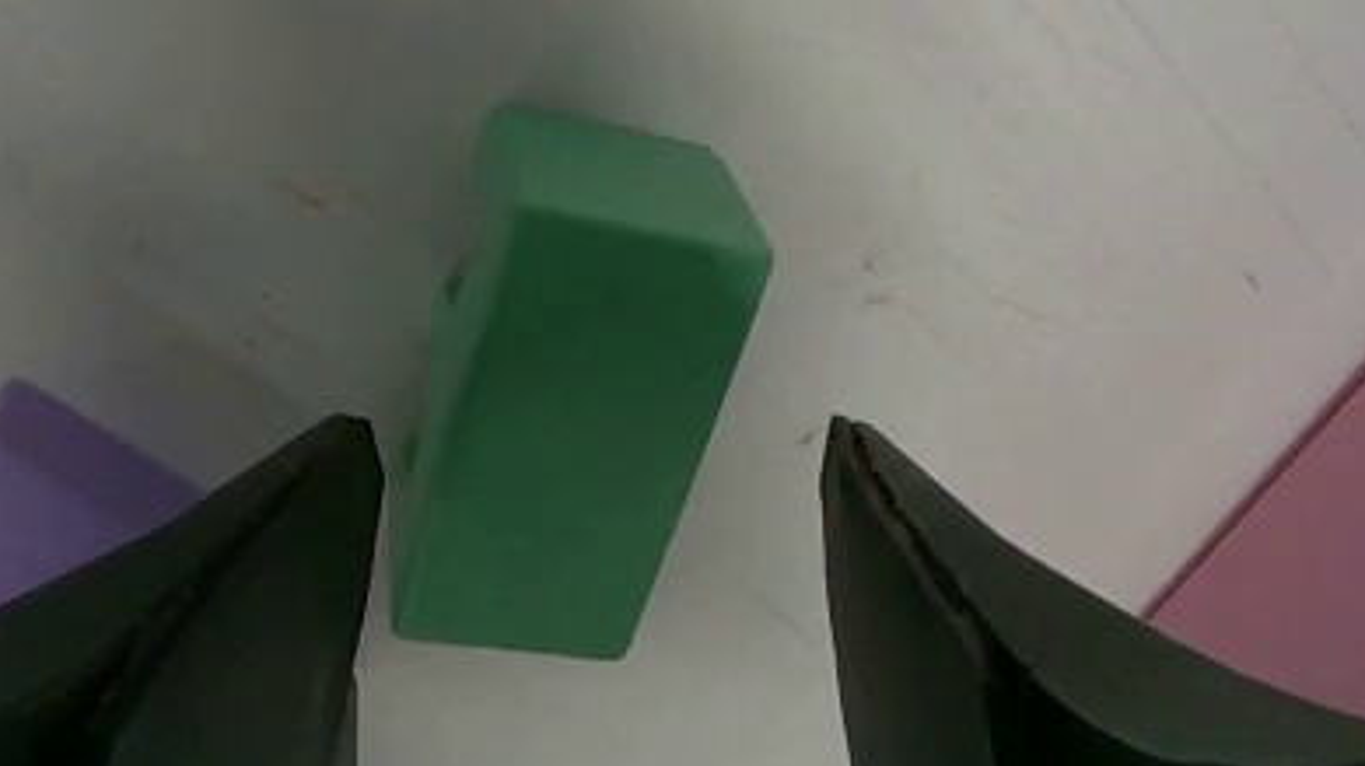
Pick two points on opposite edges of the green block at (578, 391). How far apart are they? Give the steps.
Actual size ≈ 6.3 cm
Opposite edges: (516, 648), (642, 135)
Size in pixels = √((642 − 516)² + (648 − 135)²) = 528 px
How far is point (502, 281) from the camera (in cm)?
14.2
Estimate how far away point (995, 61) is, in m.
0.17
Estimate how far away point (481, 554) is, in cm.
15.8
